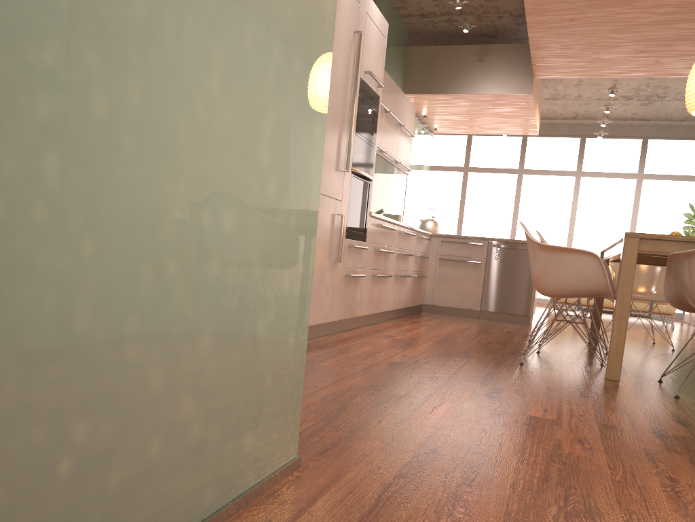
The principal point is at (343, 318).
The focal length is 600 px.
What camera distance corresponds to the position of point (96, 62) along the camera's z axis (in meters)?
0.73

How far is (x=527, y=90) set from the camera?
698 cm

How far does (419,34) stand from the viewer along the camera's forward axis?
7.53 metres

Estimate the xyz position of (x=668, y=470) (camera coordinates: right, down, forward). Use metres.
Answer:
(0.96, 0.45, 1.76)

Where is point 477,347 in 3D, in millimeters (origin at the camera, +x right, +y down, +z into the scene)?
(933, 197, 4162)

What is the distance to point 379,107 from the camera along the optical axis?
4.47 metres

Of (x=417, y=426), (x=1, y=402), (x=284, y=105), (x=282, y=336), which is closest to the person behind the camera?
(x=1, y=402)

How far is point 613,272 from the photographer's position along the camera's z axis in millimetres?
5344

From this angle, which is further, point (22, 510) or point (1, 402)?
point (22, 510)

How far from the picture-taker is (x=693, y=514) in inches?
56.6

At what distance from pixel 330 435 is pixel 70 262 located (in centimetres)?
118

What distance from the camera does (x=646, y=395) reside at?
295cm

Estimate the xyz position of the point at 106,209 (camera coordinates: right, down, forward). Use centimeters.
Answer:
(-31, -14, 78)

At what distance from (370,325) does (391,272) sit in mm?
674

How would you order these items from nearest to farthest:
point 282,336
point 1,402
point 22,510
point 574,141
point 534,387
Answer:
point 1,402, point 22,510, point 282,336, point 534,387, point 574,141

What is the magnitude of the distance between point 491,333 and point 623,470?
139 inches

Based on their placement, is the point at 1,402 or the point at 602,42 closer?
the point at 1,402

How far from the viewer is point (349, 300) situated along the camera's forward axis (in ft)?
14.4

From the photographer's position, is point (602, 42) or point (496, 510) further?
point (602, 42)

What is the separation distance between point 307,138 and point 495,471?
988mm

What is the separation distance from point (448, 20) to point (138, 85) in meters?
7.15

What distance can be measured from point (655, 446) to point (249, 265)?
1.60 m

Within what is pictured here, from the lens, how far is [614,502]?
4.81ft
